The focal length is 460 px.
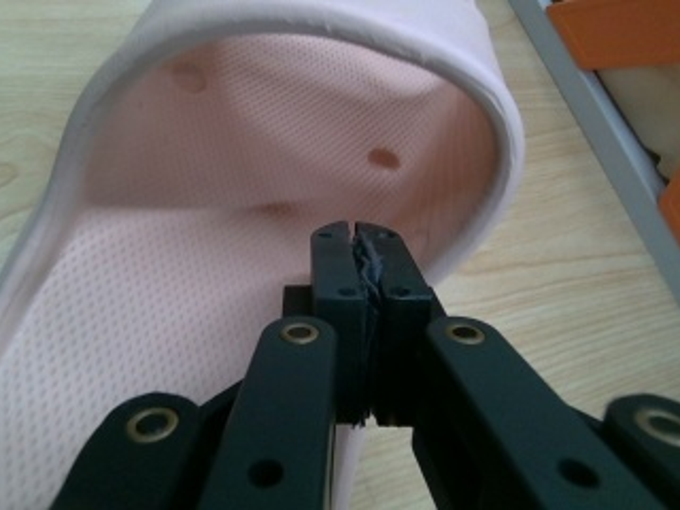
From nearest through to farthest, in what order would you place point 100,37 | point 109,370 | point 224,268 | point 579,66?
point 109,370 < point 224,268 < point 100,37 < point 579,66

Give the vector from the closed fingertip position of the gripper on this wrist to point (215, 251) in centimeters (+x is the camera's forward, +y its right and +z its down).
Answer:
(1.7, -3.7, -0.3)

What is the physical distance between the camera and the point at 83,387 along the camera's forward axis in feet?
0.314

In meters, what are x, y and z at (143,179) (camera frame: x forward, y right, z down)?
(0.123, -0.054, -0.021)

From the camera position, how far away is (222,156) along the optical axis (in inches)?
5.41

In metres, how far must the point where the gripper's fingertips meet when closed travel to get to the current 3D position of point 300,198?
0.044

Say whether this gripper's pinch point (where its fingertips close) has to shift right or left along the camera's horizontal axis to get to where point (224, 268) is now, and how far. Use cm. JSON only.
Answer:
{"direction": "left", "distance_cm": 3.4}

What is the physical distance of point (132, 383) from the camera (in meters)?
0.100

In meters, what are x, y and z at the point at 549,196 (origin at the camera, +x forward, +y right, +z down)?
(0.204, 0.089, -0.025)

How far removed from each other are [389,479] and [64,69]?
0.524ft

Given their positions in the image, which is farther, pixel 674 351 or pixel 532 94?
pixel 532 94

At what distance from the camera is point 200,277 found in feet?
0.400

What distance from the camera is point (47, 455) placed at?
0.089 meters

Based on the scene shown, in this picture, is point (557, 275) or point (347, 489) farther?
point (557, 275)

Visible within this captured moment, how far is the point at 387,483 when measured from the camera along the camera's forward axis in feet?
0.438

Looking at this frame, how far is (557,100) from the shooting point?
230mm

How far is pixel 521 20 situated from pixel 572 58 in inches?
1.43

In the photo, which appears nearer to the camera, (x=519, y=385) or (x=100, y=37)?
(x=519, y=385)

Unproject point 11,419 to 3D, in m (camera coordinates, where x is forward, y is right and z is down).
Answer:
(0.089, -0.067, 0.034)

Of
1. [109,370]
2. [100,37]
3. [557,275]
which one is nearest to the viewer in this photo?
[109,370]

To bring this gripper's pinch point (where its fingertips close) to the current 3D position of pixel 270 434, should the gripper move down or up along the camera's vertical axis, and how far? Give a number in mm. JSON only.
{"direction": "down", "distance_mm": 19}

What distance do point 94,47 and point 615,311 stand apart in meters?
0.218

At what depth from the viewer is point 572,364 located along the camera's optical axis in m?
0.176

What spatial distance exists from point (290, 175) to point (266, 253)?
2.8 cm

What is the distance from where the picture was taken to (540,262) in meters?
0.188

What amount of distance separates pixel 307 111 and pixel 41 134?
0.080 m
